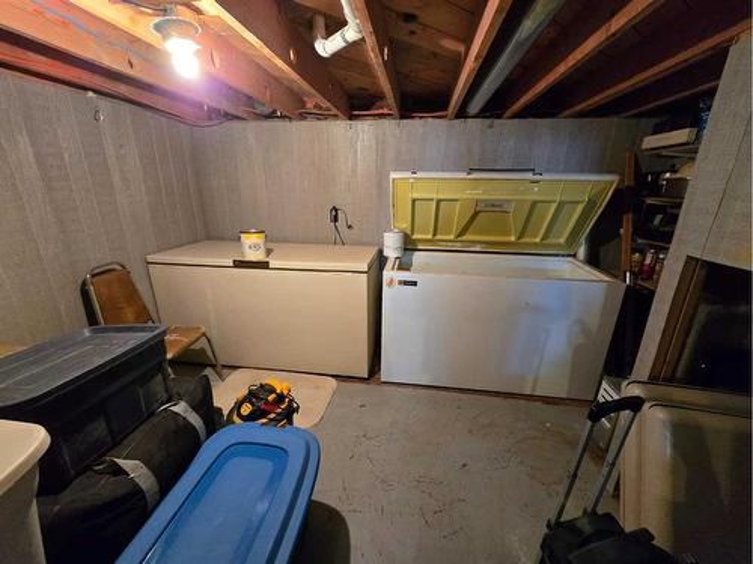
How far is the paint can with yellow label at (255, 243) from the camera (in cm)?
212.3
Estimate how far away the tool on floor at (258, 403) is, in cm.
151.9
